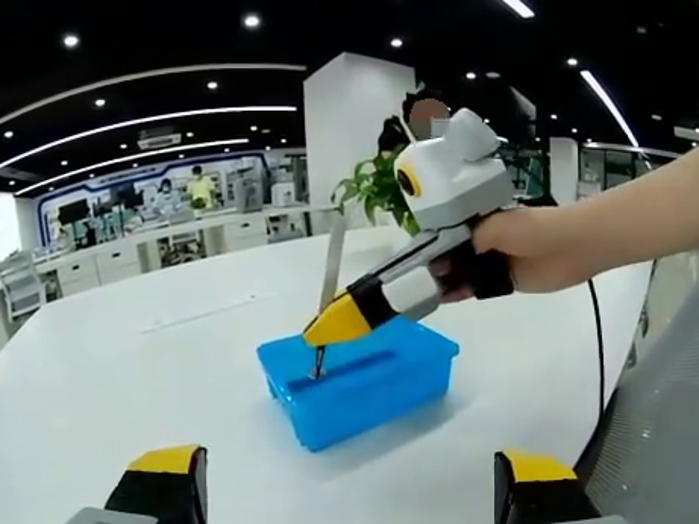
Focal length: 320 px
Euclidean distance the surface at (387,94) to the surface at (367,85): 25.0 centimeters
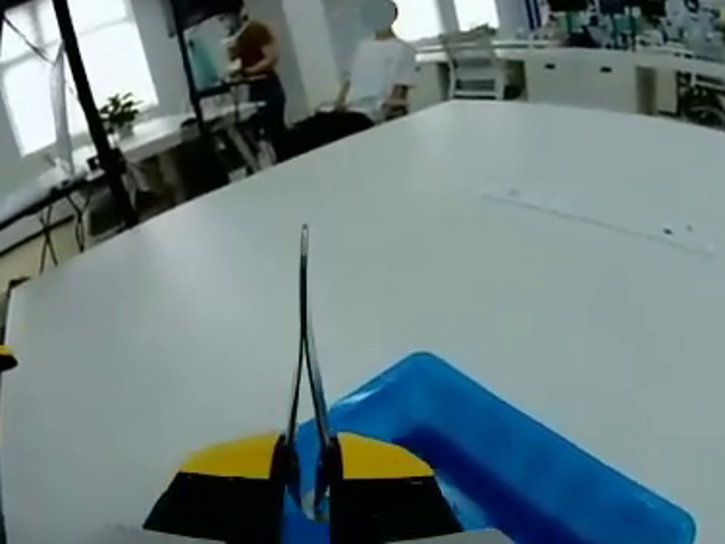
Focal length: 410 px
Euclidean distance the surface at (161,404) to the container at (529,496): 24.5 centimeters
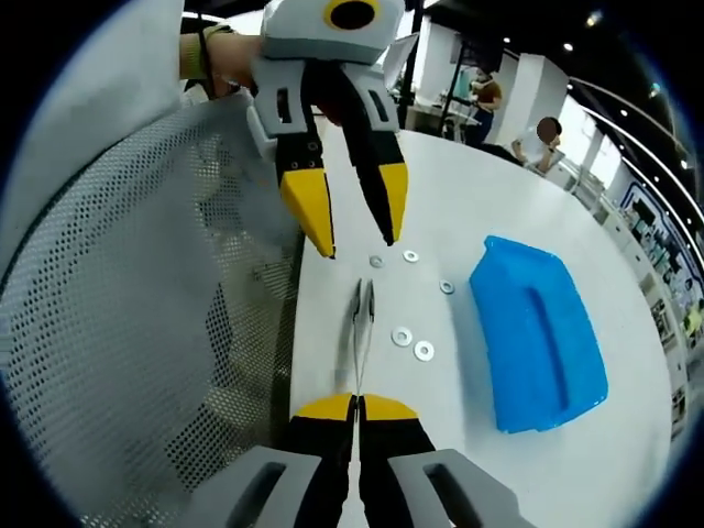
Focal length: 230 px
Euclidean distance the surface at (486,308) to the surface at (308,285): 15.5 centimeters
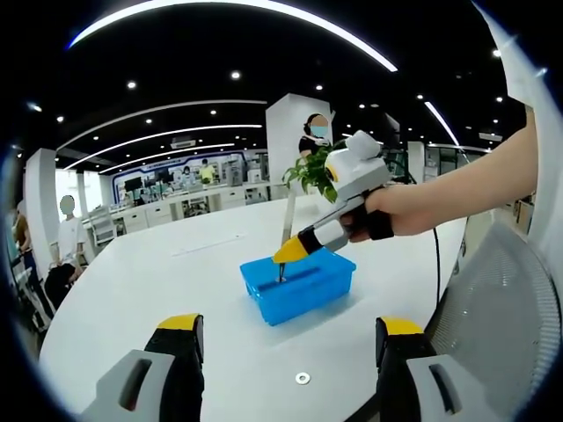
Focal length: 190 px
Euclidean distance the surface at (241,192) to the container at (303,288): 273.2 centimeters
